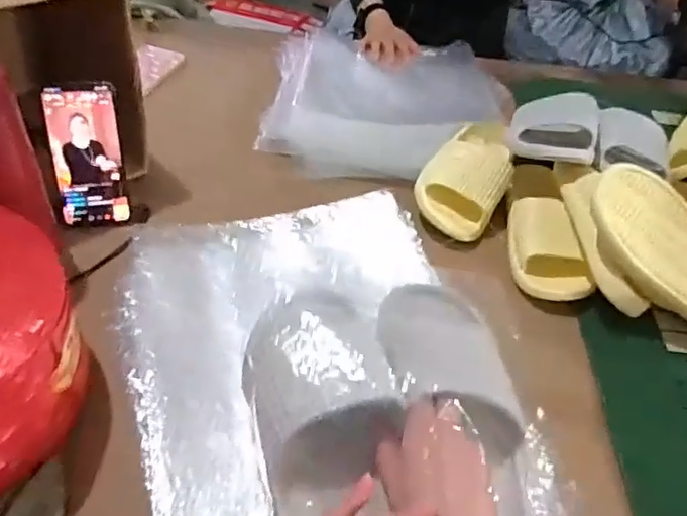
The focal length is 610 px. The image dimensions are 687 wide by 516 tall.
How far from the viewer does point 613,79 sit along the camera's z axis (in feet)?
3.972

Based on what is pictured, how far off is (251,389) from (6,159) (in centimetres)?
34.1

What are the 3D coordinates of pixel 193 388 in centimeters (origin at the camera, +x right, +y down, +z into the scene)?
(-13.2, 11.5, 54.2)

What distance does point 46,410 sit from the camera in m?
0.510

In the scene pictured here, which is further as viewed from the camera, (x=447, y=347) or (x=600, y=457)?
(x=600, y=457)

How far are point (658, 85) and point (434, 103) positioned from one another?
576mm

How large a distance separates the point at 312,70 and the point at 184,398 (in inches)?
26.91

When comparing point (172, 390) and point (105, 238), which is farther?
point (105, 238)

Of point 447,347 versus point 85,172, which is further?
point 85,172

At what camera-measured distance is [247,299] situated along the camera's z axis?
618 millimetres

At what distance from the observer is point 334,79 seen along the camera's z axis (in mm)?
1019

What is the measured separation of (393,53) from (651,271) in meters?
0.677

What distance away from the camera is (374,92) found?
0.980 meters

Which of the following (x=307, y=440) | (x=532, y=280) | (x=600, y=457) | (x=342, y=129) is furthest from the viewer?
(x=342, y=129)

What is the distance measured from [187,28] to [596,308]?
0.950 meters

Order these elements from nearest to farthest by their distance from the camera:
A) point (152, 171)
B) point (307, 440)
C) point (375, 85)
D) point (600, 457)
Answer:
point (307, 440) < point (600, 457) < point (152, 171) < point (375, 85)

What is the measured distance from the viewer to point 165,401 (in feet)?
1.744

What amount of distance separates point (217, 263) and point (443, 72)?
1.992ft

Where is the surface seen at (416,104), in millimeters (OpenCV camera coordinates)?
(113, -238, 940)

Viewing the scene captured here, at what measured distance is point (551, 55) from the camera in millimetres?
2636

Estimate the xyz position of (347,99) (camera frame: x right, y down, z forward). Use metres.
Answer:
(0.007, -0.248, 0.953)

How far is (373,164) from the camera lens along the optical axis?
864 millimetres

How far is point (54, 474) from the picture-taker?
19.67 inches
